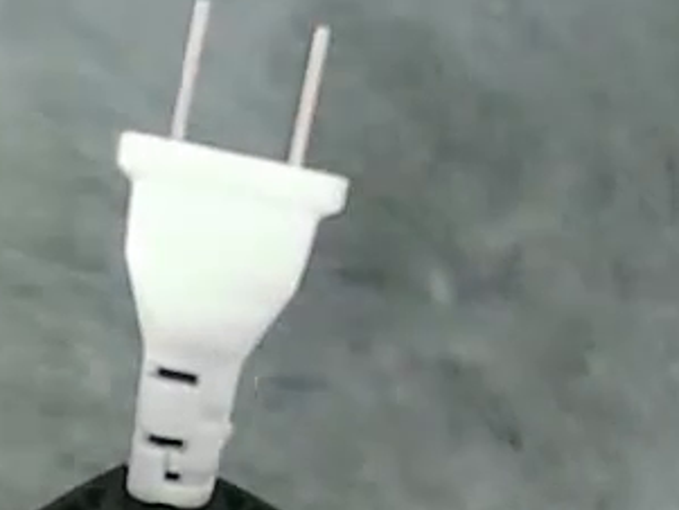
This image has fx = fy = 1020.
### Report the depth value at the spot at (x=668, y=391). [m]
The range from the camera to the spot at (x=668, y=391) is 0.175 m.

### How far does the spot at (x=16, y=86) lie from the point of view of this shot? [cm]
The spot at (x=16, y=86) appears at a camera distance of 14.2 cm.

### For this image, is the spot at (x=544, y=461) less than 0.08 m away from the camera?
No.

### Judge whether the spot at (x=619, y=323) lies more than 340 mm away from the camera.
No.

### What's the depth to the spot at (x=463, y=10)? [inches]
From where the picture was taken, the spot at (x=463, y=10) is about 5.9 in away.

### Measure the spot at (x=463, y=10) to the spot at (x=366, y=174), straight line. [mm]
The distance separating the spot at (x=463, y=10) and the spot at (x=366, y=174) is roughly 26 mm.

